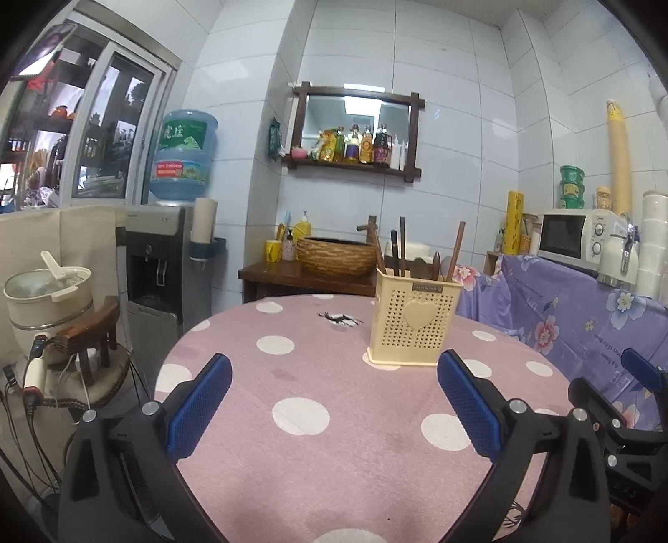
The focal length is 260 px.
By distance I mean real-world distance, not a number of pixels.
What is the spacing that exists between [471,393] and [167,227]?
0.983m

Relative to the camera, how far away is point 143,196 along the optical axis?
0.897 metres

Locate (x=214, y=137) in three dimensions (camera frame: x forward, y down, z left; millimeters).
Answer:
(906, -629, 528)

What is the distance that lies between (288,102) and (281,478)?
159.5cm

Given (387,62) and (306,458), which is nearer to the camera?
(306,458)

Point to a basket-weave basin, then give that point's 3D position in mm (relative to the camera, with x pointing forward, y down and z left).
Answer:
[337, 257], at (1011, -93, -11)

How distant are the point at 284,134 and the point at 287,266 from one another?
772 millimetres

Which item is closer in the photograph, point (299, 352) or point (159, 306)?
point (299, 352)

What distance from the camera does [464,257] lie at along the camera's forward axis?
1.390 m

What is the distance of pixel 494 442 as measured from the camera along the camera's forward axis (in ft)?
0.184

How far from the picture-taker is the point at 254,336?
0.462m

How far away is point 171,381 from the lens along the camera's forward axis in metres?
0.283

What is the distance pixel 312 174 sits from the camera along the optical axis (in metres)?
1.360

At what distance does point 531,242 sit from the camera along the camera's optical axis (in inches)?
41.20

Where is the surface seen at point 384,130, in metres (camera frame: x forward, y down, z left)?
(1.195, -0.810, -0.270)

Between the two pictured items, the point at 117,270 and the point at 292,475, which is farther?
the point at 117,270

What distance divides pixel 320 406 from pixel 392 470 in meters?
0.127

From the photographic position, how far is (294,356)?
41.4 centimetres
